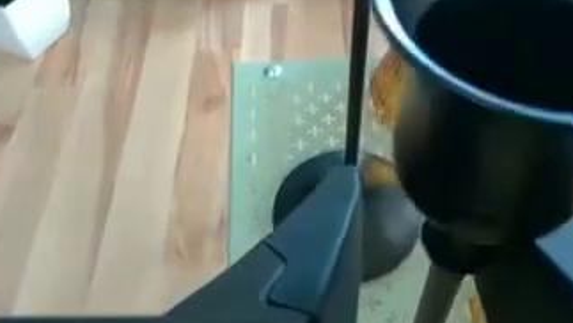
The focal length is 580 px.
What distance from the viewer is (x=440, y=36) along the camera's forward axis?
0.075m

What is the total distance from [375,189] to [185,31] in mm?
361

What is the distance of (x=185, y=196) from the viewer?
45.2cm

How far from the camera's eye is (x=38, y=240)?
0.438m

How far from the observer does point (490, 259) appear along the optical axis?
8.6cm

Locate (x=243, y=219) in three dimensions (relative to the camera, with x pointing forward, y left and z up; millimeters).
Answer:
(277, 18, -26)

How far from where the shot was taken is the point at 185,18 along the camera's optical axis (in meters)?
0.580

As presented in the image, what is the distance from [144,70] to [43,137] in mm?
101

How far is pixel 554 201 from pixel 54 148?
1.556 ft

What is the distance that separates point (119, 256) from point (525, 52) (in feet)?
1.267

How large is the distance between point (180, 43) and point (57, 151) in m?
0.149

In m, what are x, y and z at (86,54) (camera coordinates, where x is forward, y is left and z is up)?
(0.555, 0.182, 0.100)

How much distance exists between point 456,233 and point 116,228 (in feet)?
1.290

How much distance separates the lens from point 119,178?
46.5 centimetres

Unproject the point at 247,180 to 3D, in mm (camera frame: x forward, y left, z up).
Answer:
(290, 18, -8)

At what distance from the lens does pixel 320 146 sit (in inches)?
11.81

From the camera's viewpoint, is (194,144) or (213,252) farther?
(194,144)

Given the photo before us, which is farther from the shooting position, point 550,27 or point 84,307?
point 84,307

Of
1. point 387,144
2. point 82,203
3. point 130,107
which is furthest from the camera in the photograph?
point 130,107

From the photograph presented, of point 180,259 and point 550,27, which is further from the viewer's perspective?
point 180,259

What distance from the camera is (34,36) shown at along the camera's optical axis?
536 millimetres

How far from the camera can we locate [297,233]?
0.079 meters

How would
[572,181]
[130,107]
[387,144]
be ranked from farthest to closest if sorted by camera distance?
[130,107] > [387,144] > [572,181]
